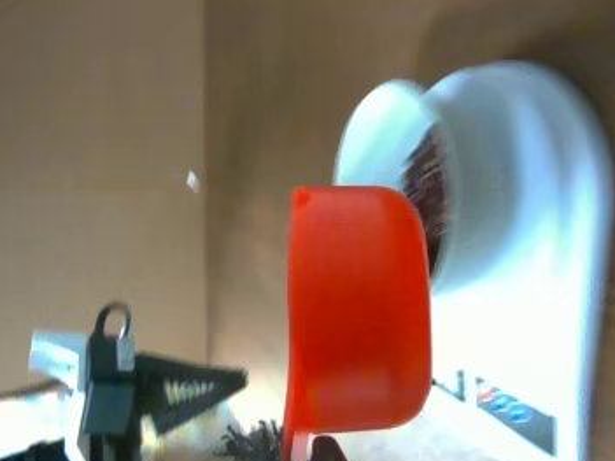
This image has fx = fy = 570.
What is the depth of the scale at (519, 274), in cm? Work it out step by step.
Real size ≈ 19.8 cm
Opposite edges: (436, 85), (588, 422)
Apparent size = √((588 - 436)² + (422 - 85)²) = 370 px
Distance = focal length · real size / apparent size = 570 · 19.8 / 370 = 30.5 cm
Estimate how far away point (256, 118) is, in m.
0.775
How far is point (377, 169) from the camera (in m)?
0.347
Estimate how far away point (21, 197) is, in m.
0.983
